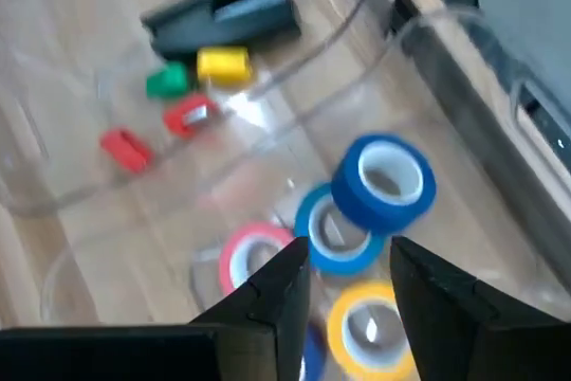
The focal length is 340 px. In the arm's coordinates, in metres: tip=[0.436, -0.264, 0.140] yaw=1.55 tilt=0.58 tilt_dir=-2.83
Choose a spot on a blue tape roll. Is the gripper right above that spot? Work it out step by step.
Blue tape roll: pixel (383, 213)
Going straight down, the gripper lands at: (375, 251)
Offset right in the image ~ 0.007 m
Offset up in the image ~ 0.021 m
Image right, in the arm's axes = (cos(yaw), sin(yaw)) = (cos(1.55), sin(1.55)) = (0.021, 1.000)
Image up, in the arm's axes = (-sin(yaw), cos(yaw)) = (-1.000, 0.021)
Move = offset right * image right + offset up * image up = 0.007 * (0.021, 1.000) + 0.021 * (-1.000, 0.021) = (-0.021, 0.007) m
Goal = tip + move = (0.436, -0.264) + (-0.021, 0.007) = (0.415, -0.257) m
Distance to move = sqrt((-0.021)**2 + 0.007**2) = 0.022 m
Lined up (within 0.02 m)? 0.022 >= 0.02, so no
